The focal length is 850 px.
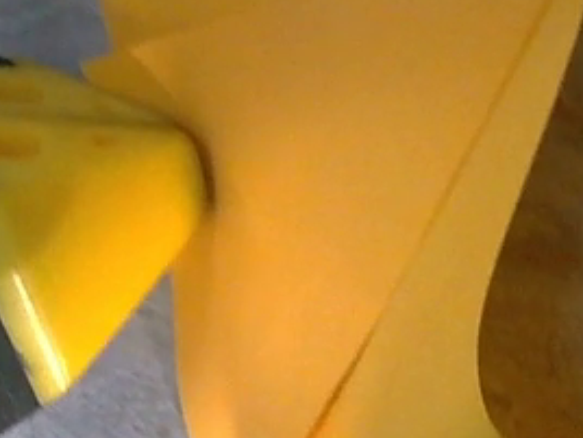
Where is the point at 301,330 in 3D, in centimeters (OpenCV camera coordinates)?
(0.2, 1.6, 12.8)

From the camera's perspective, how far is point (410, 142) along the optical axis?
10.3cm

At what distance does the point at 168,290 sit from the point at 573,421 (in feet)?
0.278

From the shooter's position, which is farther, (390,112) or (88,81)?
(88,81)

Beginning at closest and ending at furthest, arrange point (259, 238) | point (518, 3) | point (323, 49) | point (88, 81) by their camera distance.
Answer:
point (518, 3), point (323, 49), point (259, 238), point (88, 81)

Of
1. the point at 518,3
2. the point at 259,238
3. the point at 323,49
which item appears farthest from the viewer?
the point at 259,238

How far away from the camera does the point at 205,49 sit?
13.0 cm

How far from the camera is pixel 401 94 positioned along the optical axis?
10.2 cm

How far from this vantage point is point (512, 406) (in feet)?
0.348

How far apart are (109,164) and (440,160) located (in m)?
0.049

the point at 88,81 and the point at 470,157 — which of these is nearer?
the point at 470,157

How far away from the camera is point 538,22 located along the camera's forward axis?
0.085m

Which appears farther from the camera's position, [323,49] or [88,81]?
[88,81]

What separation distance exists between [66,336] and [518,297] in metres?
0.062

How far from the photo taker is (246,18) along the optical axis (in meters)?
0.121

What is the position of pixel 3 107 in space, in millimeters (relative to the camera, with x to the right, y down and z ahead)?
(-42, -17, 130)

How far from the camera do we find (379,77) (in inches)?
4.09

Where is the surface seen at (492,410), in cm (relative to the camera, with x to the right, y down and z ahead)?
(2.6, 2.5, 10.9)

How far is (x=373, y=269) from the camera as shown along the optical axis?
0.114 metres

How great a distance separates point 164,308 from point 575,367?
0.292 feet

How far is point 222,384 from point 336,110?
0.187 ft

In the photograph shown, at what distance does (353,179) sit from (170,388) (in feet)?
0.260

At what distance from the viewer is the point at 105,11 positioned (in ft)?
0.487
